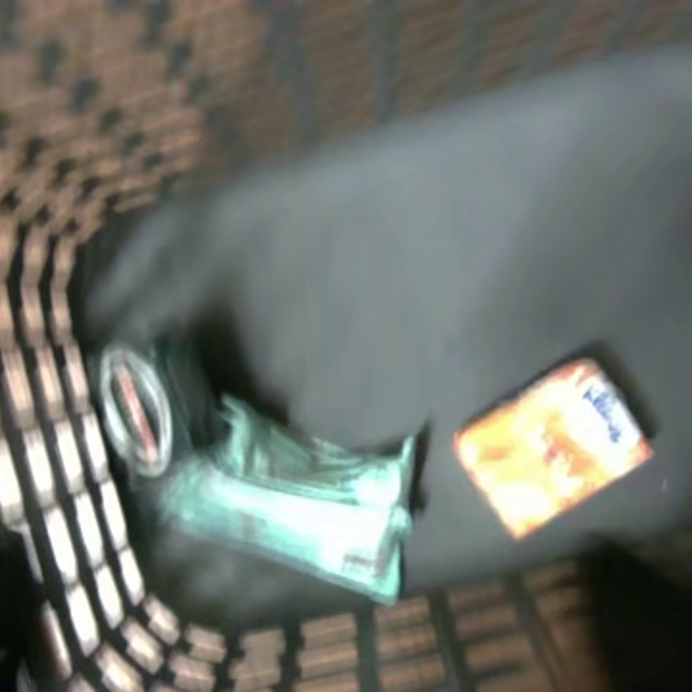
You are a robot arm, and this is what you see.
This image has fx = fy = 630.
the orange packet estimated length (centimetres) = 7.8
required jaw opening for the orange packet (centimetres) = 5.6
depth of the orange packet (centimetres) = 28.9
